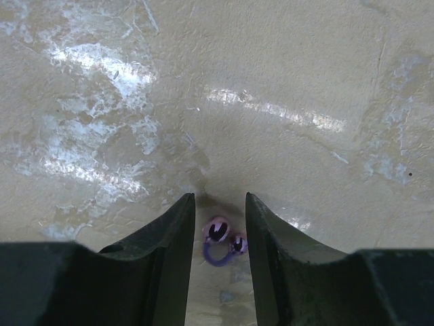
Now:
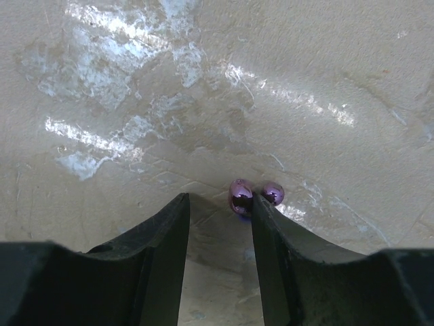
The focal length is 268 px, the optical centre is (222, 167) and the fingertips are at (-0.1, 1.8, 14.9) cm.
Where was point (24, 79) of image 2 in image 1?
[2, 164]
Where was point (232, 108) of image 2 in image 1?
[190, 168]
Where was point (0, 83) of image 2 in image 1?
out of view
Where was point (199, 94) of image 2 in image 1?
[159, 159]
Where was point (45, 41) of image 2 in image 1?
[19, 130]
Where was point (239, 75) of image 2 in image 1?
[192, 138]
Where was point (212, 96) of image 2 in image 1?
[171, 160]
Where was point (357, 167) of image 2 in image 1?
[311, 206]
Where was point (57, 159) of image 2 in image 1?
[39, 230]
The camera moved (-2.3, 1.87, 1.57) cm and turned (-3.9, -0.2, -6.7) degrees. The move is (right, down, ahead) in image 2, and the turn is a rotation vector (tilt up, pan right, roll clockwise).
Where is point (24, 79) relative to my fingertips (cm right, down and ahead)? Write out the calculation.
In image 1: (2, 164)
Lens distortion: small
Corrected for the turn = (2, 164) rotated by (3.9, 0.2, 6.7) degrees = (5, 120)
Parallax in y = 120 - 79 = 41 px
Pixels from centre = 120 - 167 = -47 px
Depth = (focal length · move down - pixels from centre · move ahead) / parallax = (268 · 1.87 - (-47) · 1.57) / 41 = (501.16 - (-73.79)) / 41 = 574.95 / 41 = 14.0 cm
Right of the camera ≈ -10.5 cm
Down from the camera ≈ -4.7 cm
From the fingertips = (right, down, depth) - fingertips = (-10.5, -4.7, 14.0) - (-0.1, 1.8, 14.9) = (-10.4, -6.5, -0.9) cm
If I closed now, would that point be between the fingertips? no
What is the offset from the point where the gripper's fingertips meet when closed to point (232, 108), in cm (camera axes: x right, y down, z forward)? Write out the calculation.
In image 1: (190, 168)
Lens distortion: small
Corrected for the turn = (190, 168) rotated by (3.9, 0.2, 6.7) degrees = (192, 146)
Parallax in x = 192 - 232 = -40 px
Pixels from centre = 192 - 222 = -30 px
Depth = (focal length · move right - pixels from centre · move ahead) / parallax = (268 · (-2.3) - (-30) · 1.57) / (-40) = (-616.4 - (-47.1)) / (-40) = -569.3 / (-40) = 14.2 cm
Right of the camera = (x - centre x) · depth / focal length = (232 - 222) · 14.2 / 268 = 0.5 cm
Down from the camera = (y - centre y) · depth / focal length = (108 - 167) · 14.2 / 268 = -3.1 cm
From the fingertips = (right, down, depth) - fingertips = (0.5, -3.1, 14.2) - (-0.1, 1.8, 14.9) = (0.6, -4.9, -0.7) cm
If I closed now, would that point be between the fingertips? no
